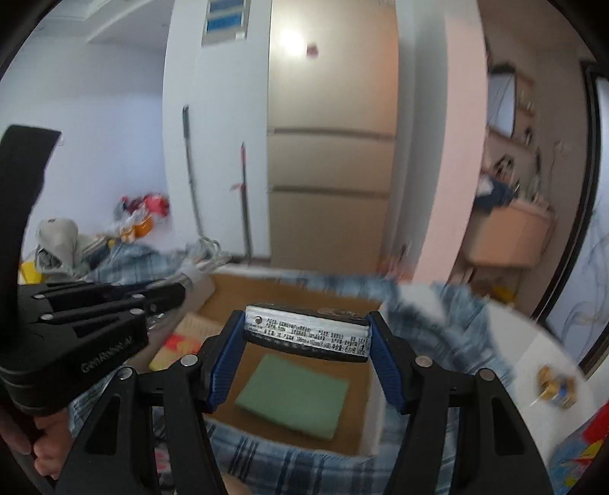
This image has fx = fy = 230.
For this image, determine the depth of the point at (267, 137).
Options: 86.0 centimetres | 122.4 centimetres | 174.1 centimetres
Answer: 86.0 centimetres
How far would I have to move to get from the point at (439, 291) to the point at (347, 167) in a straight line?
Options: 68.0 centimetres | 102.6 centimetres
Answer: 68.0 centimetres
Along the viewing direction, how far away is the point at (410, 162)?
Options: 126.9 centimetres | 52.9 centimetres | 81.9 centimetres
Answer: 126.9 centimetres
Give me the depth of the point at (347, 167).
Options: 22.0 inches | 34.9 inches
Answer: 34.9 inches
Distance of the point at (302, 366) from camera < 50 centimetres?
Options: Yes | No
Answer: Yes
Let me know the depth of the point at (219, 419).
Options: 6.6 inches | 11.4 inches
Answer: 6.6 inches
